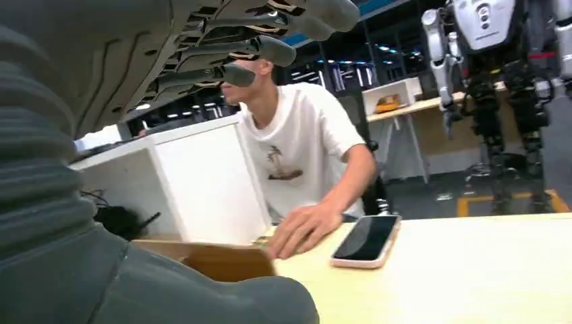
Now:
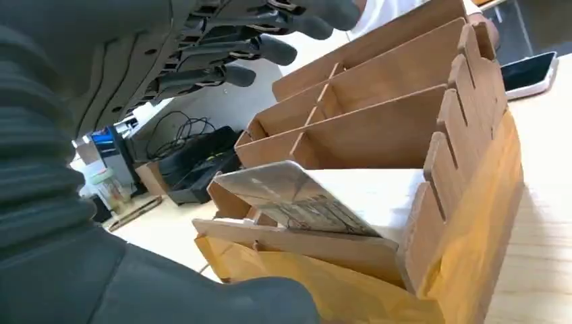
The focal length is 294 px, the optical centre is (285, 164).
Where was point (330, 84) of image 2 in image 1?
hidden
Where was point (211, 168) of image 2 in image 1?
hidden
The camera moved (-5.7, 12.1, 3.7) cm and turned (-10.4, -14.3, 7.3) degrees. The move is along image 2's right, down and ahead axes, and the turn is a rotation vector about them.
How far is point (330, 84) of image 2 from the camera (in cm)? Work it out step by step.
Match in image 1: hidden, so can't triangulate
Depth ≈ 22.9 cm
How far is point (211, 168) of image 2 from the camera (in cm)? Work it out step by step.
Match in image 1: hidden, so can't triangulate
Depth ≈ 64.3 cm
